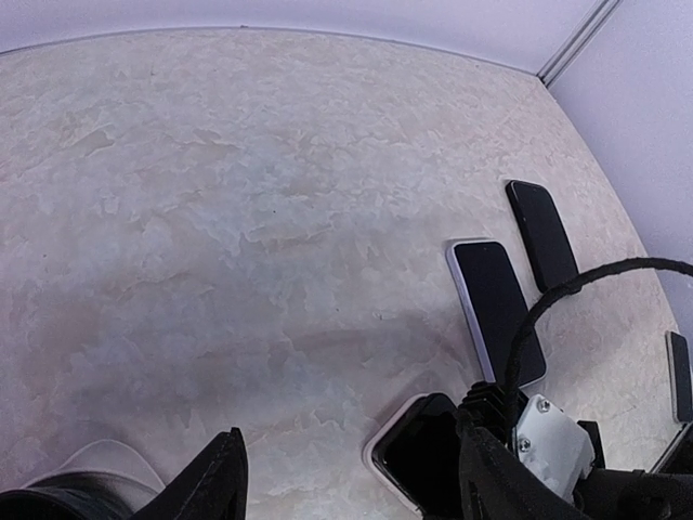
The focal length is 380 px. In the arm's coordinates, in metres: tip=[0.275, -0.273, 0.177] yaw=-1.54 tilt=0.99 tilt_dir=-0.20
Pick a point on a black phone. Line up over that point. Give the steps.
Black phone: pixel (415, 452)
Going straight down, the gripper lands at: (269, 450)
Offset right in the picture ≈ 0.092 m
Offset up in the picture ≈ -0.003 m
Picture right, in the arm's axes = (cos(yaw), sin(yaw)) = (cos(-1.54), sin(-1.54)) = (0.031, -1.000)
Picture up, in the arm's axes = (-sin(yaw), cos(yaw)) = (1.000, 0.031)
Move = offset right × picture right + offset up × picture up = 0.092 × (0.031, -1.000) + (-0.003) × (1.000, 0.031) = (0.000, -0.092) m
Target = tip + move = (0.275, -0.273) + (0.000, -0.092) = (0.275, -0.365) m
Length of the move = √(0.000² + (-0.092)²) = 0.092 m
Lined up before moving (within 0.02 m)? 0.092 ≥ 0.02, so no
